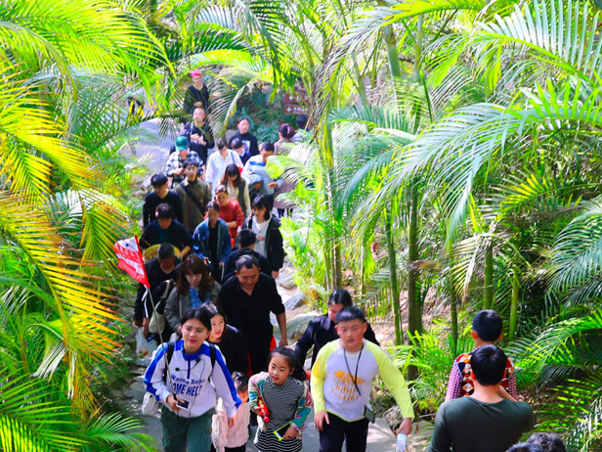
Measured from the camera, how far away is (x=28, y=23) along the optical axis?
498 centimetres

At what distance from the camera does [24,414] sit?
15.2ft

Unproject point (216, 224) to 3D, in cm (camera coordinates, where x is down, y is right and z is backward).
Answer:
(-1, -82, -881)

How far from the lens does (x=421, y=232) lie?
8.27m

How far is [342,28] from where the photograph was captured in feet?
25.9

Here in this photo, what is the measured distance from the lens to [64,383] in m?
5.89

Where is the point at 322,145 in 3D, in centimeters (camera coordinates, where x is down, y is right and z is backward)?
(-74, 18, -844)

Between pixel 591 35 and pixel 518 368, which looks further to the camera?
pixel 518 368

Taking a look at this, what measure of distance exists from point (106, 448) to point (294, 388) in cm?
156

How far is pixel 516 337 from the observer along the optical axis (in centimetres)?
746

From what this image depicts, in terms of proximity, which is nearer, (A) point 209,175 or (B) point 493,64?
(B) point 493,64

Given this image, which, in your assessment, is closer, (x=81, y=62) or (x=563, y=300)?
(x=81, y=62)

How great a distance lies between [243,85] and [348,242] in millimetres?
6289

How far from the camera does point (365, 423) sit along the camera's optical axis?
569cm

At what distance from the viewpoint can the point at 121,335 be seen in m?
5.59

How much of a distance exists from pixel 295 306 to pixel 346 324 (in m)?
6.47

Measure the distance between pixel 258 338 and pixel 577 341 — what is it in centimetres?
221

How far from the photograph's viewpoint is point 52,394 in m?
5.78

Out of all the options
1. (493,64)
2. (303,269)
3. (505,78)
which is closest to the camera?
(493,64)

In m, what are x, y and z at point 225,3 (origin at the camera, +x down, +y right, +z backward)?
(-2.00, -0.68, -8.22)

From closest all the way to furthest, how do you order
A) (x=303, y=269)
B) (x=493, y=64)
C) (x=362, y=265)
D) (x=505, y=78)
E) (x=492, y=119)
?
1. (x=492, y=119)
2. (x=493, y=64)
3. (x=505, y=78)
4. (x=362, y=265)
5. (x=303, y=269)

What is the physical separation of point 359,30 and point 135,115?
5646 mm

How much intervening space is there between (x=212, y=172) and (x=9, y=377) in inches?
308
